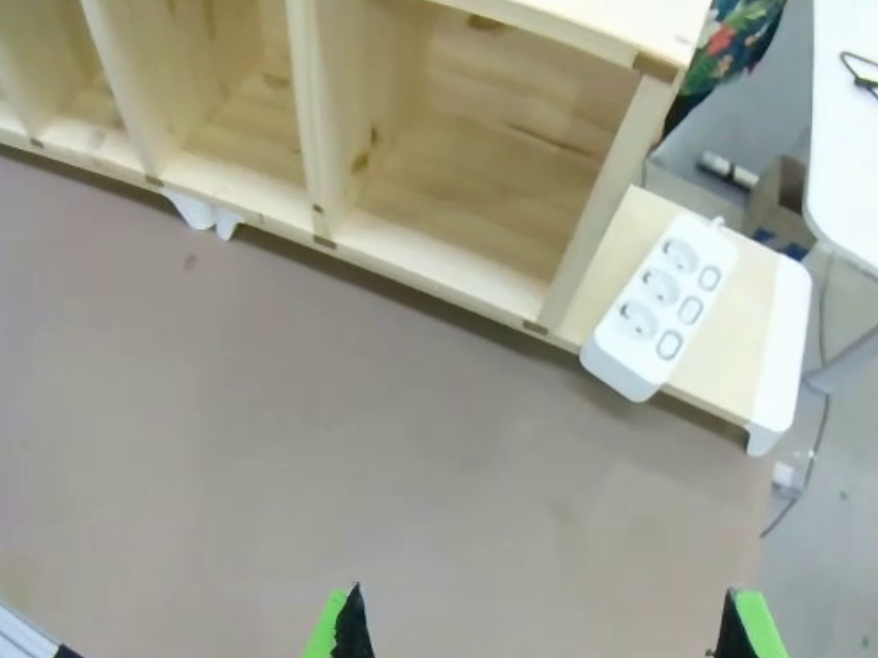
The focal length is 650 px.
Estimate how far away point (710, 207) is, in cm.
188.9
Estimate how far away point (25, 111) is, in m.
0.45
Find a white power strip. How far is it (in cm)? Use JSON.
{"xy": [662, 308], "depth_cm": 50.9}
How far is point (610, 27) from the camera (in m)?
0.26
